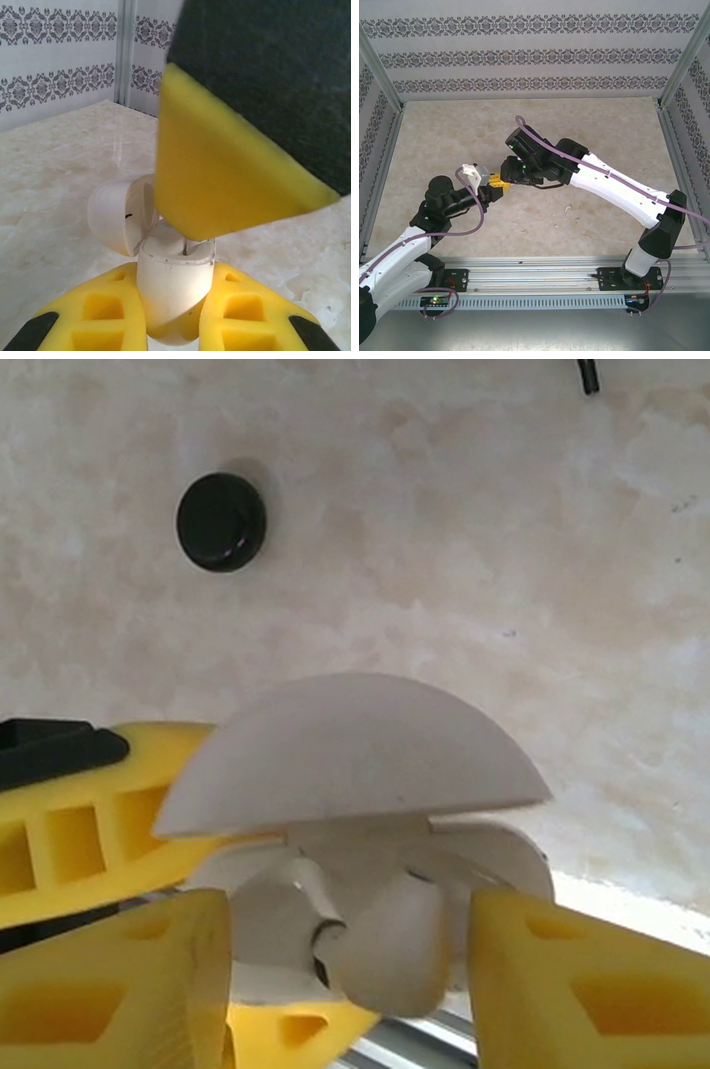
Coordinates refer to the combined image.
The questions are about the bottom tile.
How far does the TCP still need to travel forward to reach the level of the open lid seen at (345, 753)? Still 1.3 centimeters.
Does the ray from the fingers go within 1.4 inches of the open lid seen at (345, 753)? Yes
